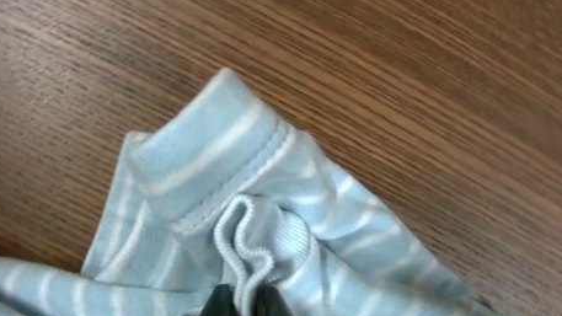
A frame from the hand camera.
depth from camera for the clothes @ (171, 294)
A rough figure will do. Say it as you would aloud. one hundred twenty-two millimetres
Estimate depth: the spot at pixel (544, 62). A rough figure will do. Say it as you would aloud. one hundred forty-two millimetres
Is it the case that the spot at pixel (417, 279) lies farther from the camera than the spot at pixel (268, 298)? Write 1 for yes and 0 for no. 1
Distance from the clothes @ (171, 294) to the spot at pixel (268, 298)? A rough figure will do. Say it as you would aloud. fifty-two millimetres
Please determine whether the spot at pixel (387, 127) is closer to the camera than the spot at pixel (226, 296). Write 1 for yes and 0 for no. 0
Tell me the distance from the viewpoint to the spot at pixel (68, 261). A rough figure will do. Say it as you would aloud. one hundred twenty-two millimetres
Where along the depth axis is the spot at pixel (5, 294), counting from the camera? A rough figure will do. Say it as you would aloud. one hundred thirteen millimetres
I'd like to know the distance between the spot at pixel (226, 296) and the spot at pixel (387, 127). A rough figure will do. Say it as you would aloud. eighty-one millimetres
